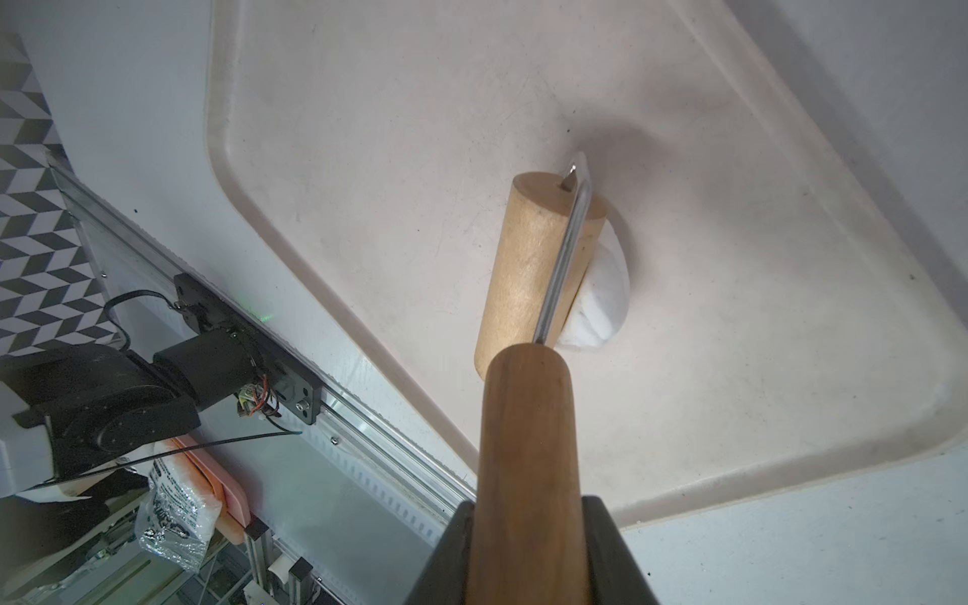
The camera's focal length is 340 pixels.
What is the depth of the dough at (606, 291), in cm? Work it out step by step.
Real size: about 2.3 cm
Edge pixels: (582, 281), (629, 300)
Size in pixels = sqrt((629 - 582)^2 + (300 - 281)^2) = 51 px
Depth = focal length * real size / size in pixels = 340 * 2.3 / 51 = 15.3 cm
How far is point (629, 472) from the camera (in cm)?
21.6
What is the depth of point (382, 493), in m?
0.376
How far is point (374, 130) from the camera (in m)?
0.186
